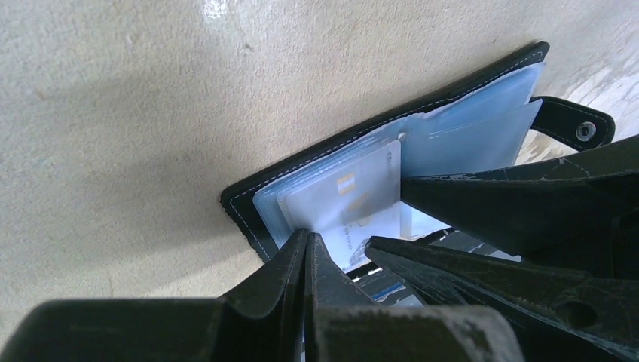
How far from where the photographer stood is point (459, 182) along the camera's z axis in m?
0.145

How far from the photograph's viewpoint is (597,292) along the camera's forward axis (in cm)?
9.3

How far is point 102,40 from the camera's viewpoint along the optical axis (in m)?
0.070

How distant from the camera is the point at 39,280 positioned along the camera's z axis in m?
0.109

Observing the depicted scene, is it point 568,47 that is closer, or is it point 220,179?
point 220,179

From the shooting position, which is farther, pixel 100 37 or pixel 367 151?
pixel 367 151

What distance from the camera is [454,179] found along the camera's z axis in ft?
0.484

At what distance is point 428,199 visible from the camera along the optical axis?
15.9cm

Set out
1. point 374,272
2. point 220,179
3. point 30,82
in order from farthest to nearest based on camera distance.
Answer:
1. point 374,272
2. point 220,179
3. point 30,82

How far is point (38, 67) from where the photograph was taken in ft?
0.222

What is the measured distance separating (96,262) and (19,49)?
7.7cm

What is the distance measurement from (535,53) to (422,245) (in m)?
0.101

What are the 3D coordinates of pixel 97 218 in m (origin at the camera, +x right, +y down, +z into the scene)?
(-0.072, 0.011, 0.102)

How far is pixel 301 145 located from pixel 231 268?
0.258 ft

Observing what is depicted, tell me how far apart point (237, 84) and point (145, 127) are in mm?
28

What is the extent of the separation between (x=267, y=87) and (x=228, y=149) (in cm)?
2.5

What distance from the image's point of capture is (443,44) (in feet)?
0.395

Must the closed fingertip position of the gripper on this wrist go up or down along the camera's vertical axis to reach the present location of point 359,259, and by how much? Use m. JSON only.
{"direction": "down", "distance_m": 0.021}

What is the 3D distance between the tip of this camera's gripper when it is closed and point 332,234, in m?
0.018

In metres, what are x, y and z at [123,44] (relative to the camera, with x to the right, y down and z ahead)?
(-0.045, -0.031, 0.072)

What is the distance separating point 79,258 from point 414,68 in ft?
0.449

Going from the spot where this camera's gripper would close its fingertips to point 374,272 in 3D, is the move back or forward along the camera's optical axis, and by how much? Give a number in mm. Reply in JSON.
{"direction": "forward", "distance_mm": 114}

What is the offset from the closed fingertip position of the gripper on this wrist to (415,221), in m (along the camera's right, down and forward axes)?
(0.061, -0.003, 0.039)

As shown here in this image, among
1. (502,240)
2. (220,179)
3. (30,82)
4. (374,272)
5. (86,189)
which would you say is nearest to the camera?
(30,82)

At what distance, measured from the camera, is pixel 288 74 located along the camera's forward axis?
0.098 m

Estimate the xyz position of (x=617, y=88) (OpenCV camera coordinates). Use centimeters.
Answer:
(21.9, -7.1, 24.0)

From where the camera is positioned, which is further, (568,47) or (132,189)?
(568,47)
